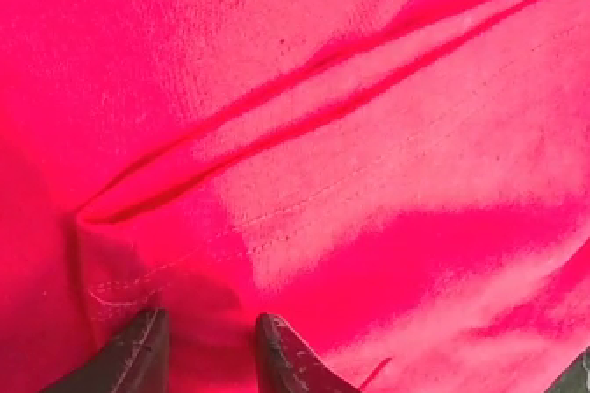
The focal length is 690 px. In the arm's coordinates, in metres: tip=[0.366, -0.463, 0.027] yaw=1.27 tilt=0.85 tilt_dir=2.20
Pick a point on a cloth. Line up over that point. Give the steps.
Cloth: at (299, 65)
Where the gripper would land: (173, 311)
Gap right in the picture ~ 0.036 m
Gap up in the picture ~ 0.057 m
Picture right, in the arm's axes = (cos(yaw), sin(yaw)) = (cos(1.27), sin(1.27)) = (0.296, 0.955)
Picture up, in the arm's axes = (-sin(yaw), cos(yaw)) = (-0.955, 0.296)
Move = gap right * picture right + gap up * picture up = 0.036 * (0.296, 0.955) + 0.057 * (-0.955, 0.296) = (-0.044, 0.051) m
New position = tip + move = (0.366, -0.463) + (-0.044, 0.051) = (0.322, -0.412) m
Distance to move = sqrt((-0.044)**2 + 0.051**2) = 0.067 m
Lined up before the move (within 0.02 m)? 0.067 >= 0.02, so no
